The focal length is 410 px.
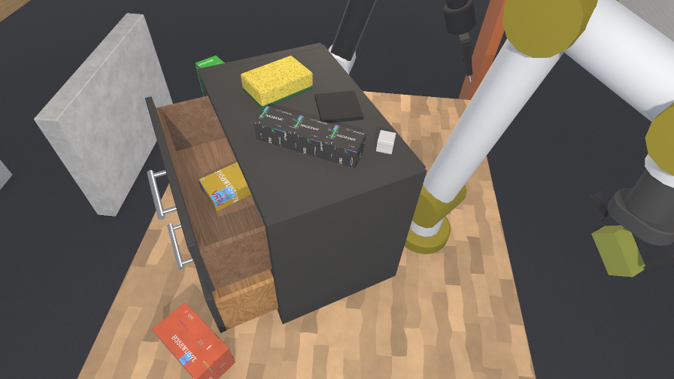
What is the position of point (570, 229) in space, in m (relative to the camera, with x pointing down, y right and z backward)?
(0.206, 1.194, -2.091)

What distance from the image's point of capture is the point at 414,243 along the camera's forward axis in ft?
2.94

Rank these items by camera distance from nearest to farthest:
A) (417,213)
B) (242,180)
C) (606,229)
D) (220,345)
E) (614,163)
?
1. (606,229)
2. (220,345)
3. (242,180)
4. (417,213)
5. (614,163)

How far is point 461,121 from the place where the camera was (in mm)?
666

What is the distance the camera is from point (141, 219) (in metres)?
2.03

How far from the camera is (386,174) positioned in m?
0.62

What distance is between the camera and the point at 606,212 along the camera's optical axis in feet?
1.94

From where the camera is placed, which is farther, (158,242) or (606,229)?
(158,242)

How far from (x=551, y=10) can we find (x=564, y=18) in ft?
0.05

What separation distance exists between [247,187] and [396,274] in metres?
0.37

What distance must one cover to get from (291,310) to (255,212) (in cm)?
19.7

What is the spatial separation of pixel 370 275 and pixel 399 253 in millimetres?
76

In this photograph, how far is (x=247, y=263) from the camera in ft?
2.11

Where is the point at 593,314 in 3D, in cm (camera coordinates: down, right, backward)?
(54.9, 112.3, -179.3)

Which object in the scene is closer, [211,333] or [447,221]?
[211,333]

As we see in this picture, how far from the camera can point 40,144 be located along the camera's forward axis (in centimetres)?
233.9

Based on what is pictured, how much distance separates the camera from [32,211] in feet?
6.67
